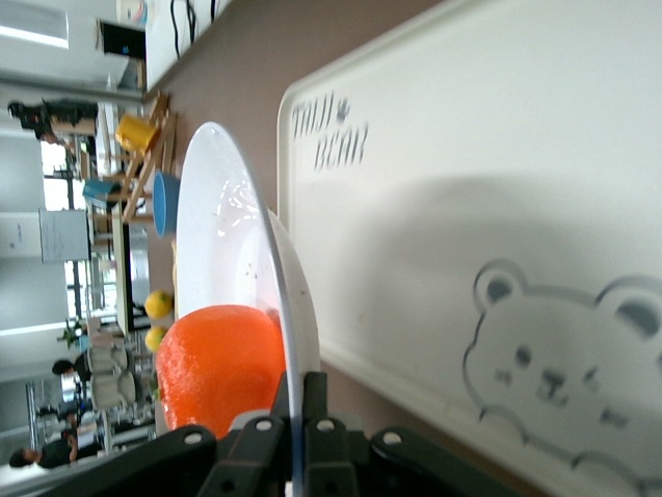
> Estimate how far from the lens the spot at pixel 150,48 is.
1092 mm
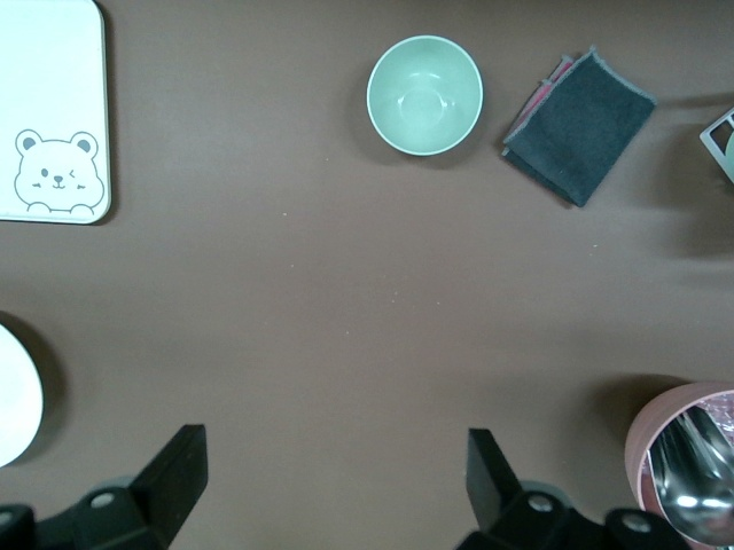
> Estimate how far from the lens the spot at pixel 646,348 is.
529 mm
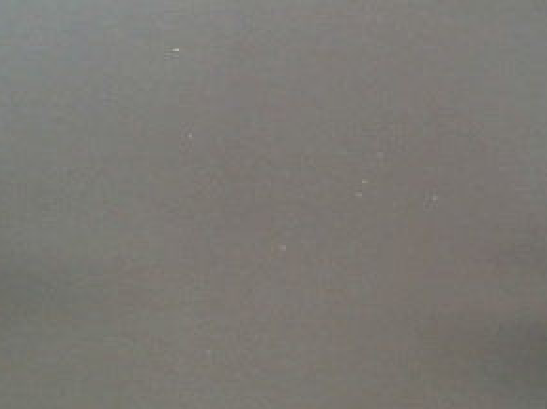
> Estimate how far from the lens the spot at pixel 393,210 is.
534 mm
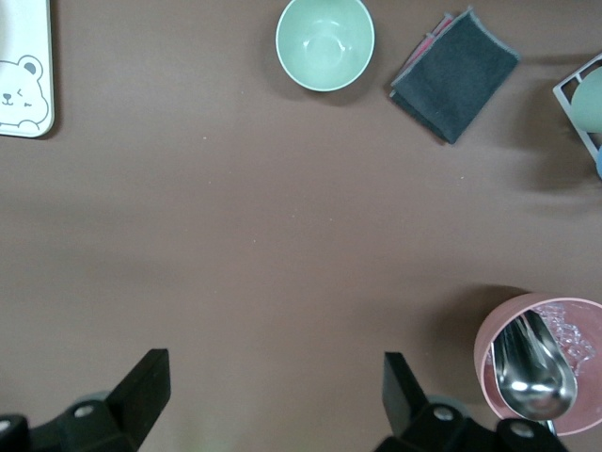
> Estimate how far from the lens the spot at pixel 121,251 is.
553 mm
